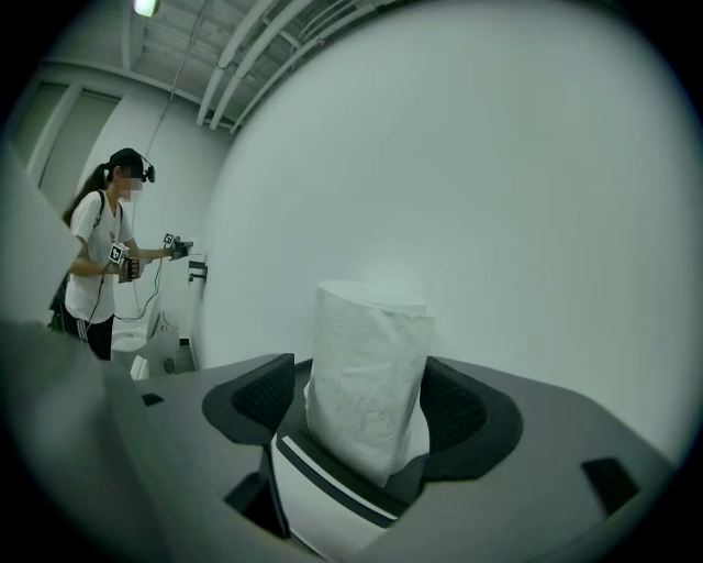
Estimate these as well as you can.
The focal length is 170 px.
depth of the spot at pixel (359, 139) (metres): 0.182
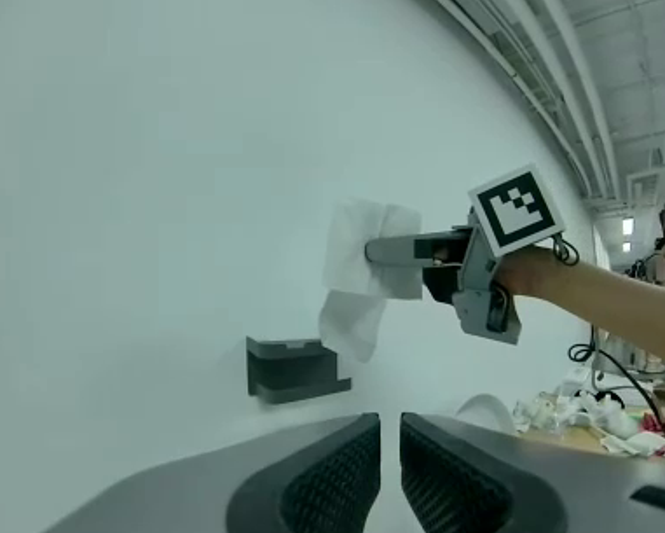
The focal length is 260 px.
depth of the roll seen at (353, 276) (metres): 0.288
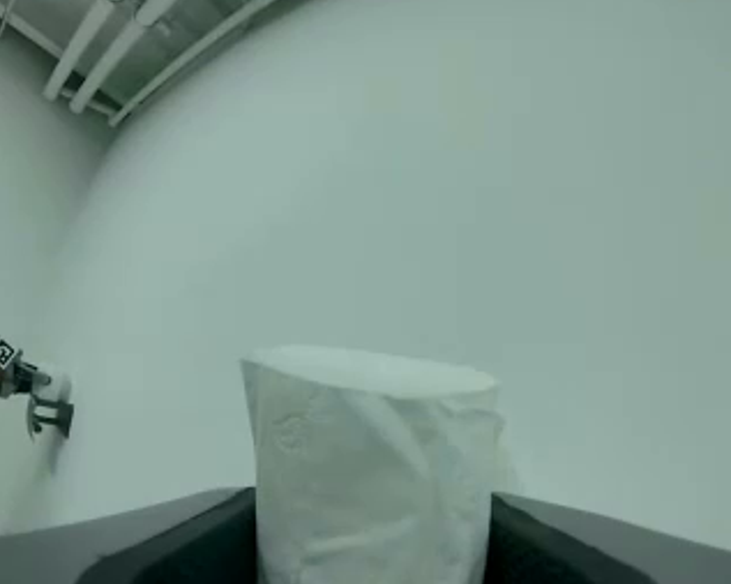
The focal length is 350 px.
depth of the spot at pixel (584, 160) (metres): 0.328
